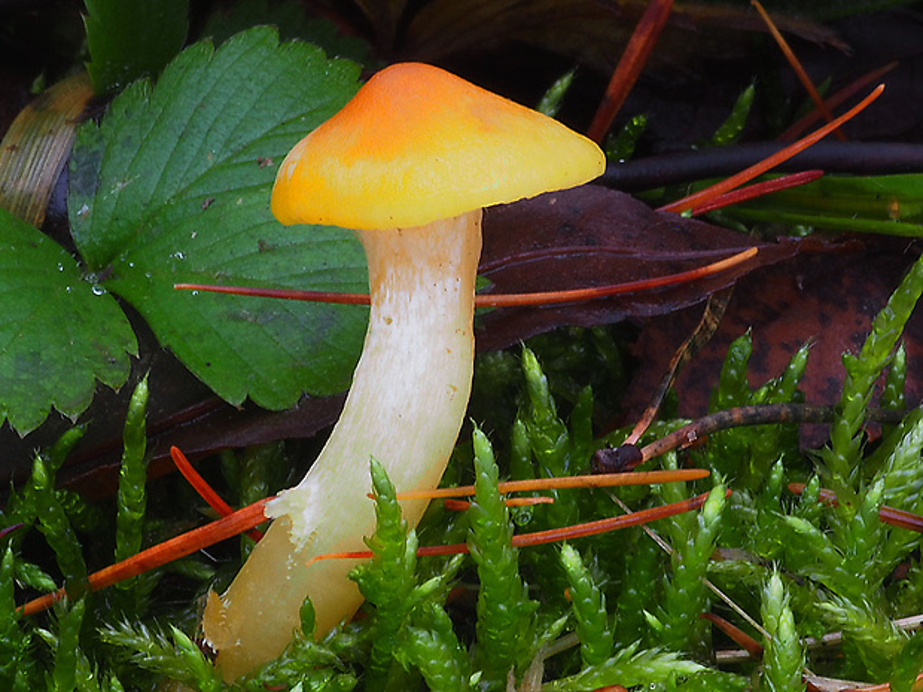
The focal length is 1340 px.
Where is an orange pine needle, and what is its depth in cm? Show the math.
Pixel: (499, 301)
Opposite edges: (177, 287), (754, 252)
Size in pixels = √((754 − 177)² + (287 − 252)²) = 578 px
Physical size ≈ 4.2 cm
Distance from the camera = focal length × physical size ÷ size in pixels = 1340 × 4.2 ÷ 578 = 9.7 cm
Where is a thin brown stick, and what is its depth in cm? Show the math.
Pixel: (684, 359)
Opposite edges: (627, 444), (730, 286)
Size in pixels = √((730 − 627)² + (444 − 286)²) = 189 px
Physical size ≈ 1.5 cm
Distance from the camera = focal length × physical size ÷ size in pixels = 1340 × 1.5 ÷ 189 = 10.6 cm
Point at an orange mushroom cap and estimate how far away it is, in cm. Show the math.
Pixel: (425, 155)
Opposite edges: (279, 170), (594, 143)
Size in pixels = √((594 − 279)² + (170 − 143)²) = 316 px
Physical size ≈ 1.8 cm
Distance from the camera = focal length × physical size ÷ size in pixels = 1340 × 1.8 ÷ 316 = 7.6 cm
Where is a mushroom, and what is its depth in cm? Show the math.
Pixel: (413, 322)
Opposite edges: (274, 657), (471, 85)
Size in pixels = √((471 − 274)² + (657 − 85)²) = 605 px
Physical size ≈ 3.7 cm
Distance from the camera = focal length × physical size ÷ size in pixels = 1340 × 3.7 ÷ 605 = 8.2 cm
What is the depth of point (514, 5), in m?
0.117
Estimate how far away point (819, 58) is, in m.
0.126
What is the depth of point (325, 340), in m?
0.096
